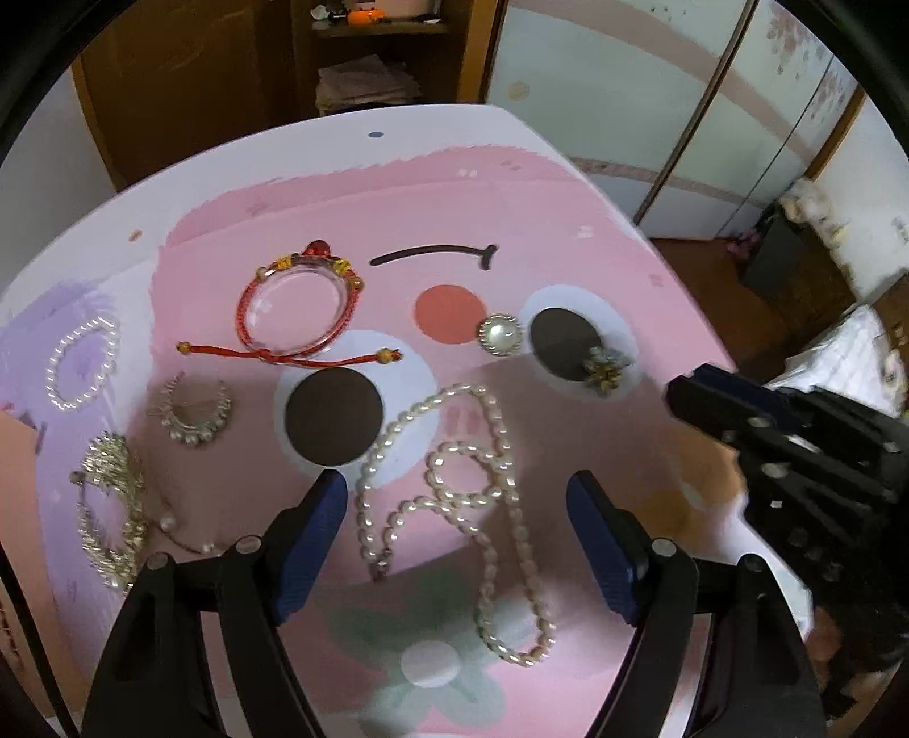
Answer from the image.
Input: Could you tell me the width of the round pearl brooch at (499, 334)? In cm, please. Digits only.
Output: 2.1
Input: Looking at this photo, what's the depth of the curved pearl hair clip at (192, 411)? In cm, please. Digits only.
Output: 12.3
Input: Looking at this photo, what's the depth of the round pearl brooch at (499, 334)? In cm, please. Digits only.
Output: 15.6
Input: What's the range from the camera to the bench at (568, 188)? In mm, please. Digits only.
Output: 231
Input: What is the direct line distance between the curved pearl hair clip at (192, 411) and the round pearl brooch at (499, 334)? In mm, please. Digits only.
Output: 144
